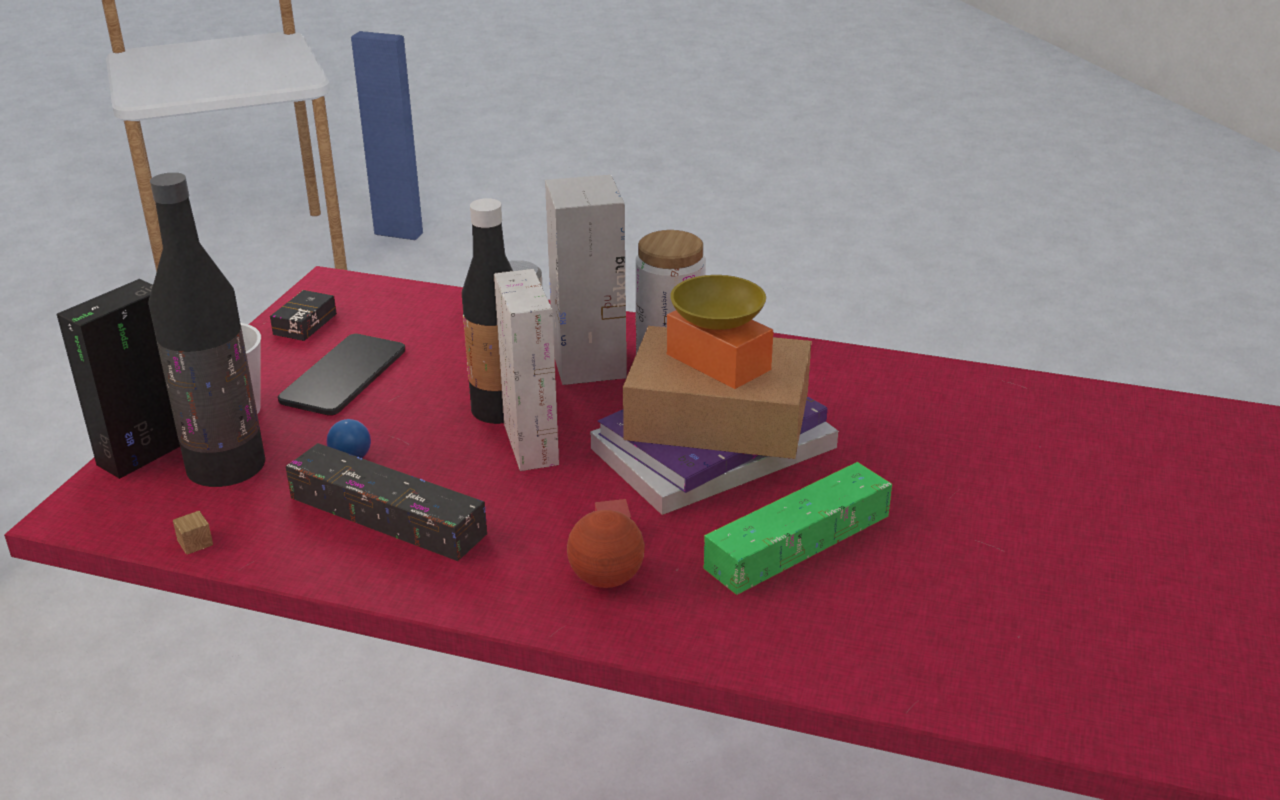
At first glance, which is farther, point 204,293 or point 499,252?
point 499,252

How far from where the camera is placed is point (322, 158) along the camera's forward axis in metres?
2.92

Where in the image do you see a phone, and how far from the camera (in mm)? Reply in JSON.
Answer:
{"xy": [341, 374], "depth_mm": 1457}

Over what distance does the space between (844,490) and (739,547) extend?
13.0cm

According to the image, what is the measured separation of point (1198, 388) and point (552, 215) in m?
1.77

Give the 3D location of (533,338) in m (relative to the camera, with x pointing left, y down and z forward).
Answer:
(0.098, -0.057, 1.242)

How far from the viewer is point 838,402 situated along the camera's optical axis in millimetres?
1420

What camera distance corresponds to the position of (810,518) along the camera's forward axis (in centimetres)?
118.6

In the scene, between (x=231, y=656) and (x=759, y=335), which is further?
(x=231, y=656)

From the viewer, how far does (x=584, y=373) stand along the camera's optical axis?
1.45 metres

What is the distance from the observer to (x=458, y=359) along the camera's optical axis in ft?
4.92

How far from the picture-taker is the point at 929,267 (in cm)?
312.4

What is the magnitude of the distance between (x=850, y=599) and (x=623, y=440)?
0.28 meters

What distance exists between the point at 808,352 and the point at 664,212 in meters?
2.13

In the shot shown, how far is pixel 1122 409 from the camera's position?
4.613 feet

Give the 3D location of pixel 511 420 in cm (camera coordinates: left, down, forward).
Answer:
(12.6, 2.0, 132.4)

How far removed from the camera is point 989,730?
40.23 inches

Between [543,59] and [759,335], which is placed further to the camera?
[543,59]
